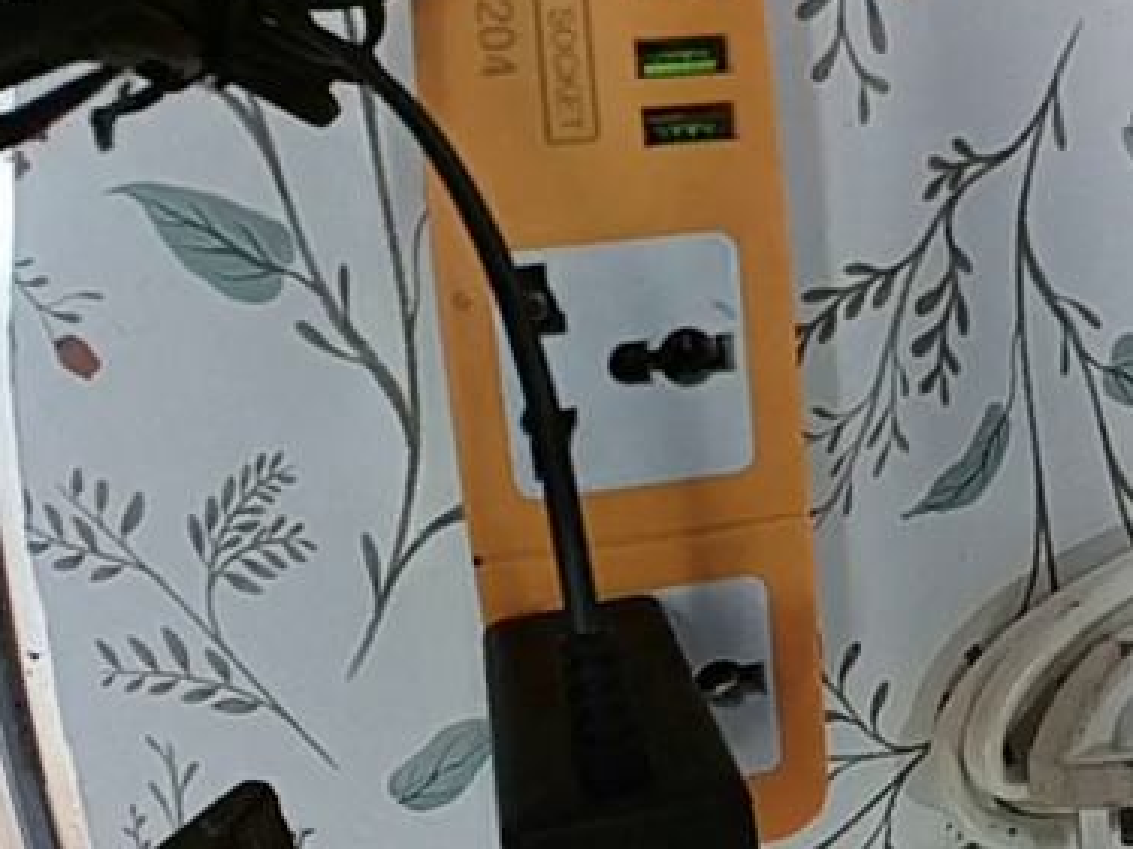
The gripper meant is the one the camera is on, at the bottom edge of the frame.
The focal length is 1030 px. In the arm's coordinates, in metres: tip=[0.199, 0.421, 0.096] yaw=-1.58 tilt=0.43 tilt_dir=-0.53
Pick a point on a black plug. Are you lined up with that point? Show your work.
Black plug: at (617, 781)
Spot straight below the gripper: (727, 835)
Error right in the picture ≈ -0.010 m
Error up in the picture ≈ 0.007 m
Picture right, in the arm's axes = (cos(yaw), sin(yaw)) = (cos(-1.58), sin(-1.58)) = (-0.009, -1.000)
Picture up, in the arm's axes = (-sin(yaw), cos(yaw)) = (1.000, -0.009)
Move = error right · picture right + error up · picture up = -0.010 · (-0.009, -1.000) + 0.007 · (1.000, -0.009) = (0.007, 0.010) m
Goal = tip + move = (0.199, 0.421) + (0.007, 0.010) = (0.206, 0.431) m
Length of the move = √(0.007² + 0.010²) = 0.012 m
Lined up (within 0.02 m)? 0.012 < 0.02, so yes
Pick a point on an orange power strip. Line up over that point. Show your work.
Orange power strip: at (590, 55)
Spot straight below the gripper: (727, 835)
Error right in the picture ≈ -0.006 m
Error up in the picture ≈ 0.085 m
Picture right, in the arm's axes = (cos(yaw), sin(yaw)) = (cos(-1.58), sin(-1.58)) = (-0.009, -1.000)
Picture up, in the arm's axes = (-sin(yaw), cos(yaw)) = (1.000, -0.009)
Move = error right · picture right + error up · picture up = -0.006 · (-0.009, -1.000) + 0.085 · (1.000, -0.009) = (0.085, 0.005) m
Goal = tip + move = (0.199, 0.421) + (0.085, 0.005) = (0.284, 0.426) m
Length of the move = √(0.085² + 0.005²) = 0.085 m
Lined up before moving (within 0.02 m)? 0.085 ≥ 0.02, so no
